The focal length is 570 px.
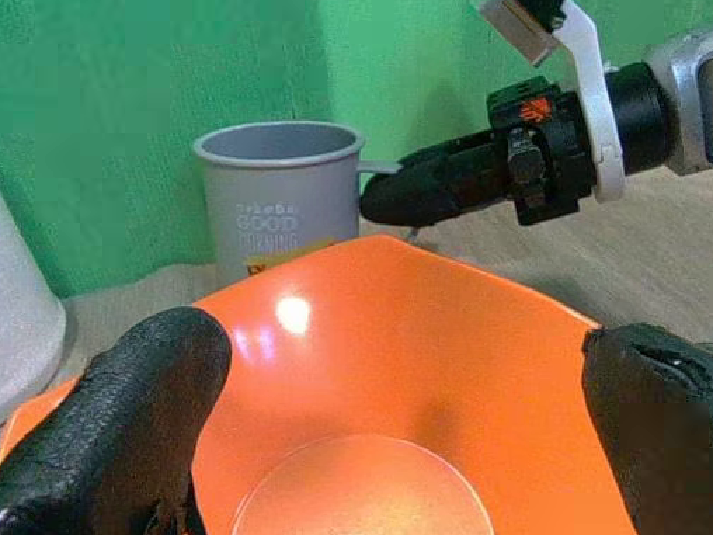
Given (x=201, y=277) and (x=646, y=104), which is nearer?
(x=646, y=104)

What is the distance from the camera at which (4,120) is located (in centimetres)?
28.7

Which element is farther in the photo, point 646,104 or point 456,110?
point 456,110

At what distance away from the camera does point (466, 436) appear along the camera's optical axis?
0.681 ft

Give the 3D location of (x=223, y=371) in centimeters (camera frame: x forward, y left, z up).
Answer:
(10.1, 2.3, -1.8)

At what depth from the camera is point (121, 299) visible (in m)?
0.335

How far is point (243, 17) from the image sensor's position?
11.84 inches

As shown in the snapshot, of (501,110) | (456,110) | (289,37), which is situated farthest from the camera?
(456,110)

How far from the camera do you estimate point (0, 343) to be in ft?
0.824

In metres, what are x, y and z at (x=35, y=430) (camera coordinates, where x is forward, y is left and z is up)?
(0.063, 0.036, -0.018)

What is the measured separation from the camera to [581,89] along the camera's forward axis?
22.7 centimetres

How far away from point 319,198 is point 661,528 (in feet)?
0.638

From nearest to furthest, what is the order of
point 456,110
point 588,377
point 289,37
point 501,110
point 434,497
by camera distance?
point 588,377 < point 434,497 < point 501,110 < point 289,37 < point 456,110

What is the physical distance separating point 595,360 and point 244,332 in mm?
148

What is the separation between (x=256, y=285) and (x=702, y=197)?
0.303 m

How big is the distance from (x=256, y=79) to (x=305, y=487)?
21.7 centimetres

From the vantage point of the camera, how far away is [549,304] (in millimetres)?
197

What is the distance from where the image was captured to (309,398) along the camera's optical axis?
226 mm

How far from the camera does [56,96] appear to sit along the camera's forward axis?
0.289 meters

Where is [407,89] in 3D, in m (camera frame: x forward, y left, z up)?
(0.349, -0.031, 0.107)

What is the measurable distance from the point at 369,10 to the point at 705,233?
0.232 metres

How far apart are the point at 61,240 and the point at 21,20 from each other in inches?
4.53

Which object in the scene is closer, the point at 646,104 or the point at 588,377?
the point at 588,377
